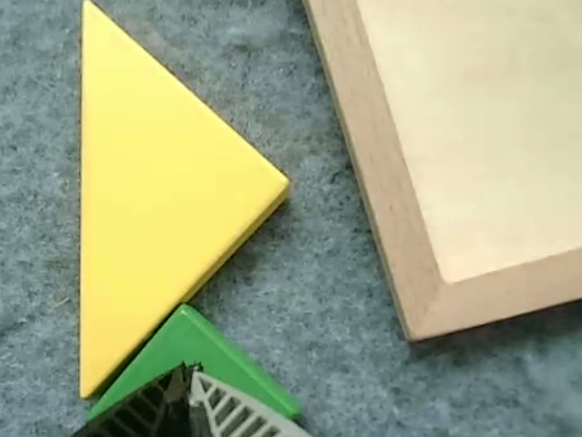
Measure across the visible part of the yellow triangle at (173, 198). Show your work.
Real size ≈ 4.9 cm
Edge pixels: (81, 198), (283, 200)
Apparent size = √((283 - 81)² + (200 - 198)²) = 202 px
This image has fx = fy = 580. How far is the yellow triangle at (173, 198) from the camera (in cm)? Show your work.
Distance from the camera = focal length · real size / apparent size = 580 · 4.9 / 202 = 14.1 cm
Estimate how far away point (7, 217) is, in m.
0.154
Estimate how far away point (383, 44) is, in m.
0.138
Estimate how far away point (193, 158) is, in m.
0.137
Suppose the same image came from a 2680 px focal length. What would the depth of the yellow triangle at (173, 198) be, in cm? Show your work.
Distance from the camera = focal length · real size / apparent size = 2680 · 4.9 / 202 = 65.0 cm
